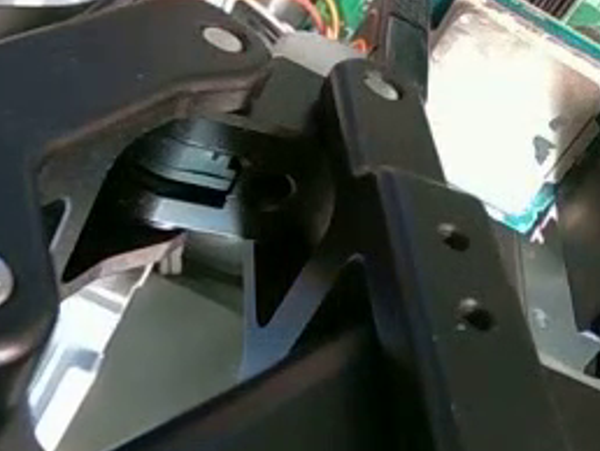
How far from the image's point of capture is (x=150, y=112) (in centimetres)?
9.6

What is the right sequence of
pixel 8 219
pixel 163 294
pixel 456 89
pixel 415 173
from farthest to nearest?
1. pixel 163 294
2. pixel 456 89
3. pixel 415 173
4. pixel 8 219

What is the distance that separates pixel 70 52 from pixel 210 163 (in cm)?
2.1

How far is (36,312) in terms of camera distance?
0.071 m

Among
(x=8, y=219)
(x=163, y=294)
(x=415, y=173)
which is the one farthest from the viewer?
(x=163, y=294)

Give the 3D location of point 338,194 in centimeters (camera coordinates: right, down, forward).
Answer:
(0.4, -0.3, 10.1)

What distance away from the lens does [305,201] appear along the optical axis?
0.365ft

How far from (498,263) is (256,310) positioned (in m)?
0.036

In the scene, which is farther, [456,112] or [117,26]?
[456,112]

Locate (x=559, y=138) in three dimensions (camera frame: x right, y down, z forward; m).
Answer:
(0.044, -0.015, 0.150)

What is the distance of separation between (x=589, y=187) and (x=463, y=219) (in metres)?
0.064

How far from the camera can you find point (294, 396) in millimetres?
77

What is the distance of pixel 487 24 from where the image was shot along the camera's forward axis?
5.63 inches

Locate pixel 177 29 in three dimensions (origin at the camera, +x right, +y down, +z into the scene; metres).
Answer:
(-0.014, -0.023, 0.107)

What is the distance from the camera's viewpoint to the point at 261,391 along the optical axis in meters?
0.077

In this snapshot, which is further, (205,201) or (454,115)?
(454,115)

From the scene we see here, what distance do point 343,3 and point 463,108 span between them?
0.151 m

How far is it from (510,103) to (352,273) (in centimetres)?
6.8

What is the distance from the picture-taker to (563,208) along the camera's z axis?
15.2 centimetres

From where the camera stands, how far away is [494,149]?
0.153m

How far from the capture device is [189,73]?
0.333ft

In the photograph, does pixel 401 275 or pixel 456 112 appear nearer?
pixel 401 275
